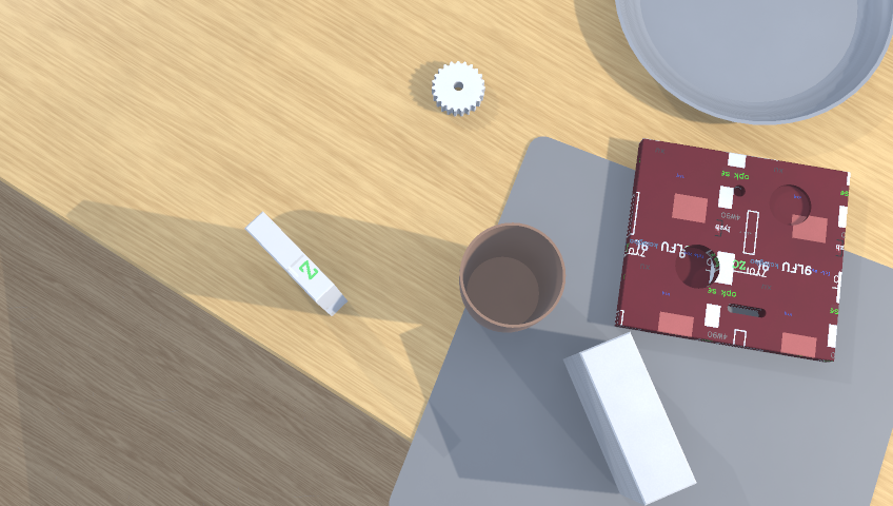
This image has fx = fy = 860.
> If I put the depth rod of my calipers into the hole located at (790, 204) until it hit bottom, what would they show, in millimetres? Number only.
3
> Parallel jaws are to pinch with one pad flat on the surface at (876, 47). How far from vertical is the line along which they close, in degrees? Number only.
42
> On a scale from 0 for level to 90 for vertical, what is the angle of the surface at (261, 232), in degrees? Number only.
0
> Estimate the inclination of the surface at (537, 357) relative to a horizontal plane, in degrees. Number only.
0
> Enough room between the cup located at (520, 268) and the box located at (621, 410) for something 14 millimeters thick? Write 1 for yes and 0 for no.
1
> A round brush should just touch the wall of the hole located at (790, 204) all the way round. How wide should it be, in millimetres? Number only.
25
